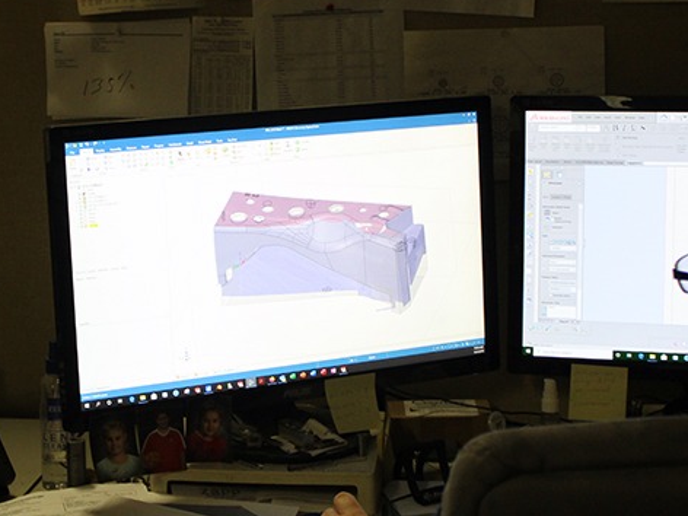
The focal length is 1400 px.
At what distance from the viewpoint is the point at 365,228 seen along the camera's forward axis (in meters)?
1.80

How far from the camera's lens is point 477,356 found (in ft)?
6.16

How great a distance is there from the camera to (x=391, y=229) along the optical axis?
1808 millimetres

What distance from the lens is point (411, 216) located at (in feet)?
5.96

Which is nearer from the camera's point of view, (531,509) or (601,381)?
(531,509)

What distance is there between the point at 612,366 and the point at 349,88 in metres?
0.52

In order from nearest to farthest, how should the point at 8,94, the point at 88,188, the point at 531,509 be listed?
the point at 531,509, the point at 88,188, the point at 8,94

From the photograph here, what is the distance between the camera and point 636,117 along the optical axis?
1859 mm

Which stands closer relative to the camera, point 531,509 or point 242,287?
point 531,509

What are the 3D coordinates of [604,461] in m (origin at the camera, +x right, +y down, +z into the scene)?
(0.15, 0.11, 0.82)

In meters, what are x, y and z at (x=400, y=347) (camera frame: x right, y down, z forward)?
(0.07, 0.12, 1.83)

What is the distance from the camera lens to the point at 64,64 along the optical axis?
196 cm

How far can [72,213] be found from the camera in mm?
1678

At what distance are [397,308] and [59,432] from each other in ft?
1.57

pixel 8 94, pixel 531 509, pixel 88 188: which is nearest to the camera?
pixel 531 509

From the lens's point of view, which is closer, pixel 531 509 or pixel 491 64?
pixel 531 509

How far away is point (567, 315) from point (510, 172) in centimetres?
21

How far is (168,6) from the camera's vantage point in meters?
1.93

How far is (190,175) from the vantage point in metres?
1.72

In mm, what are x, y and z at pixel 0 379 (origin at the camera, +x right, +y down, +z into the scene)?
(-518, 185, 2083)

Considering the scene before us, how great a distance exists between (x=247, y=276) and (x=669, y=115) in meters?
0.59

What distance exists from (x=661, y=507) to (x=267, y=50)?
49.3 inches

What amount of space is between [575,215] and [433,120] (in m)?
0.23
